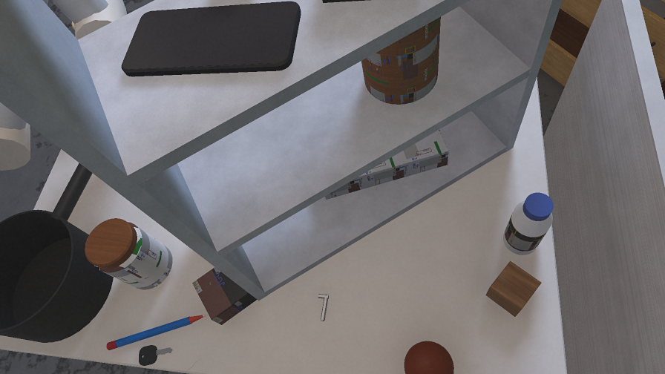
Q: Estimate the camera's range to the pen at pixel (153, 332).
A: ~61.9 cm.
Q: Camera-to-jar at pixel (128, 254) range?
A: ~57.7 cm.
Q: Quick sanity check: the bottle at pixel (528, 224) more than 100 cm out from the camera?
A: No.
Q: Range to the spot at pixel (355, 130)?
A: ~51.1 cm.
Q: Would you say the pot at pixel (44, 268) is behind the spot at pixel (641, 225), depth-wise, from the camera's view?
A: Yes.
